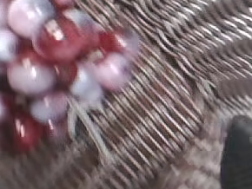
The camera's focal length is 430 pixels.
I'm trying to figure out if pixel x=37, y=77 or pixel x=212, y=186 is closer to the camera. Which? Pixel x=37, y=77.
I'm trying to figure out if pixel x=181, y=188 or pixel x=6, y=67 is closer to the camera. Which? Pixel x=6, y=67.
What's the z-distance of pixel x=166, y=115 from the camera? 22.8 centimetres.
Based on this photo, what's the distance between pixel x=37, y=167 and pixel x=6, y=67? 7.8 centimetres.
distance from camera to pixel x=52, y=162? 21.3 centimetres.
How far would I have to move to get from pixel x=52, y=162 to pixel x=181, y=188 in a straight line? 6.6 centimetres.
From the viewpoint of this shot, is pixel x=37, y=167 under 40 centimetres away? Yes.
